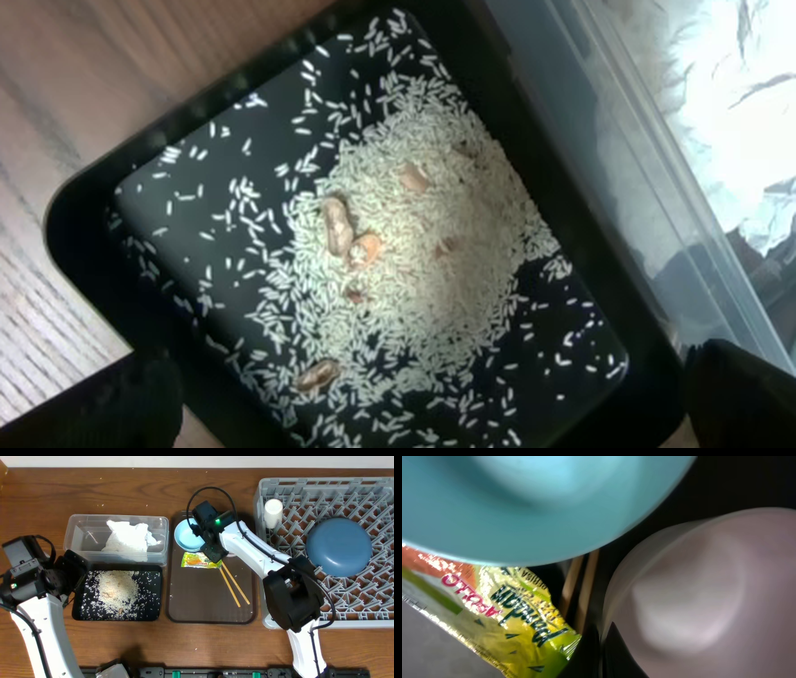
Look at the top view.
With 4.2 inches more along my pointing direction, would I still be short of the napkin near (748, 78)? yes
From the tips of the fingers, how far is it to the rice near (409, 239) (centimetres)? 18.9 centimetres
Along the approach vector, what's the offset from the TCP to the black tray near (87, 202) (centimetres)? 14.1 centimetres
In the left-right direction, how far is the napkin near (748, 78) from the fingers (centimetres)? 16.2 centimetres to the right
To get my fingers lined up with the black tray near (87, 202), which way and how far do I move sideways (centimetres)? 14.3 centimetres to the left
